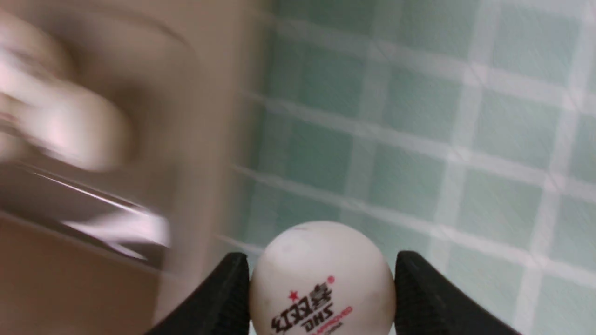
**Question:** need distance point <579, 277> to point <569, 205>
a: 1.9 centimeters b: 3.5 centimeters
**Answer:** b

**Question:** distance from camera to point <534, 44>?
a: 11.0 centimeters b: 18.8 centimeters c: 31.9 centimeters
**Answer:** b

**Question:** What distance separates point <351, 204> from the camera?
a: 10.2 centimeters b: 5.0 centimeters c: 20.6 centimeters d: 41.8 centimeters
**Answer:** c

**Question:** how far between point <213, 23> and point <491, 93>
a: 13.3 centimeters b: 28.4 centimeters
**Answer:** a

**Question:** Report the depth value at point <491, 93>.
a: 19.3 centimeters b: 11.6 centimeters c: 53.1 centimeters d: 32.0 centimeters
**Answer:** a

